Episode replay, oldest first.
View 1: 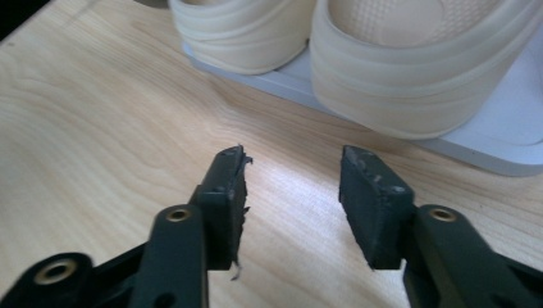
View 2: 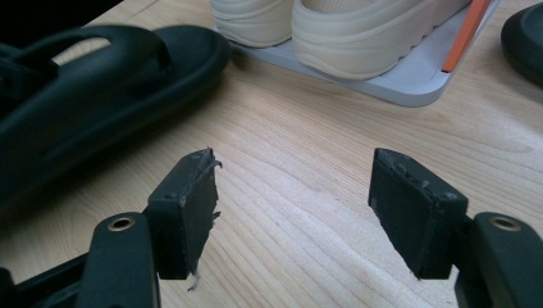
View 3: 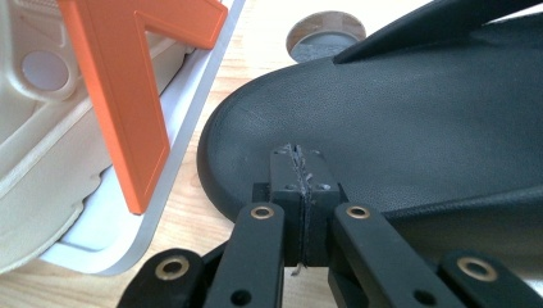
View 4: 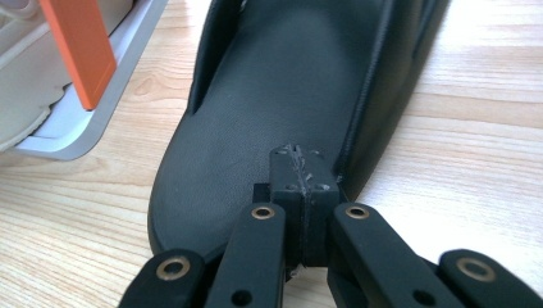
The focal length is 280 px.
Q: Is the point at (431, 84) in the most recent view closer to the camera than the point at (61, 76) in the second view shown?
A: Yes
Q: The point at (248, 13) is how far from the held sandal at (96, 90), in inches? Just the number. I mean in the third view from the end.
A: 5.4
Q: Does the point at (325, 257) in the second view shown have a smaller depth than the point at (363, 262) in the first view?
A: No
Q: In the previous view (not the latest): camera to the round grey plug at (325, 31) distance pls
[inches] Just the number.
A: 7.7
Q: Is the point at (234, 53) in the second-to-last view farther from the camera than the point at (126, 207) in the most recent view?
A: Yes
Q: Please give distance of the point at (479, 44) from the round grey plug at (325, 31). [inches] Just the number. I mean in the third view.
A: 3.7
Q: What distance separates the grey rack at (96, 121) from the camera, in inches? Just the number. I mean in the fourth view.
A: 7.0
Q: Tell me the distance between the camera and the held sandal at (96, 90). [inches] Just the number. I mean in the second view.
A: 7.4
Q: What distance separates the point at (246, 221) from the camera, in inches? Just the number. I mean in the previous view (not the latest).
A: 2.7
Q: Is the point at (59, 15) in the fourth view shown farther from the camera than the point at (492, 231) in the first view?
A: Yes
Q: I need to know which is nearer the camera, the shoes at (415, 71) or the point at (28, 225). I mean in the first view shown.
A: shoes at (415, 71)
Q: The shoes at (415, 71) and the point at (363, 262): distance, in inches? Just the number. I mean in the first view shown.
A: 3.3
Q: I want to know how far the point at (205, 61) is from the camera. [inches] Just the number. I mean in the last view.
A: 6.5
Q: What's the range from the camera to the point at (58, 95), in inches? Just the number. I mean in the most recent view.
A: 7.4
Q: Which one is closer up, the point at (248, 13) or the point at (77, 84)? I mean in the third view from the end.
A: point at (77, 84)
